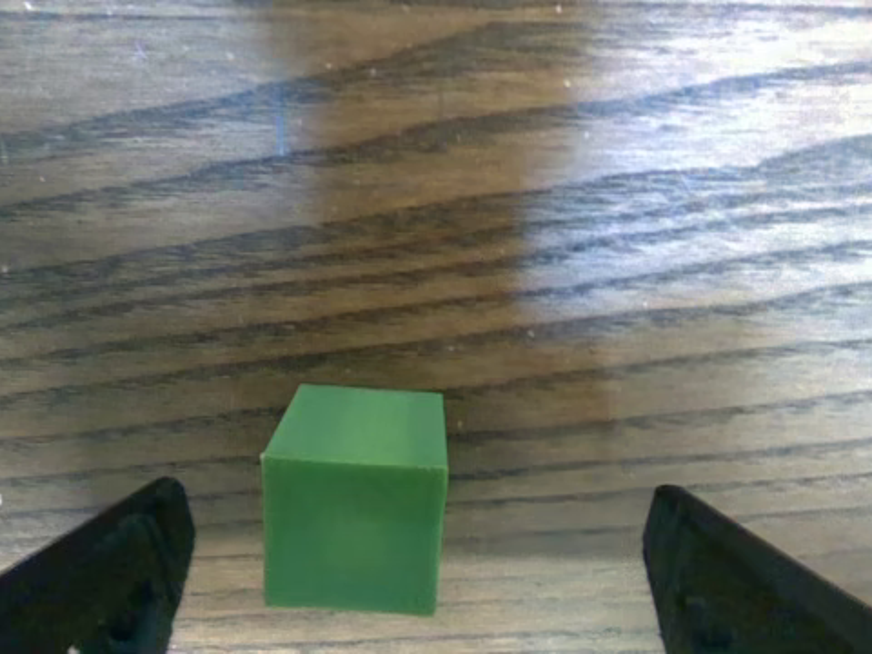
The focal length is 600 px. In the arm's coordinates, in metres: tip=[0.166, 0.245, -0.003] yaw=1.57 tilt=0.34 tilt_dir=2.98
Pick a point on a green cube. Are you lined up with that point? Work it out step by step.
Green cube: at (355, 500)
Where the gripper would land: (421, 509)
Error right in the image ≈ -0.009 m
Error up in the image ≈ 0.010 m
Image right, in the arm's axes = (cos(yaw), sin(yaw)) = (cos(1.57), sin(1.57)) = (0.001, 1.000)
Image up, in the arm's axes = (-sin(yaw), cos(yaw)) = (-1.000, 0.001)
Move = error right × image right + error up × image up = -0.009 × (0.001, 1.000) + 0.010 × (-1.000, 0.001) = (-0.010, -0.009) m
New position = tip + move = (0.166, 0.245) + (-0.010, -0.009) = (0.156, 0.236) m
Length of the move = √((-0.010)² + (-0.009)²) = 0.013 m
Lined up (within 0.02 m)? 0.013 < 0.02, so yes
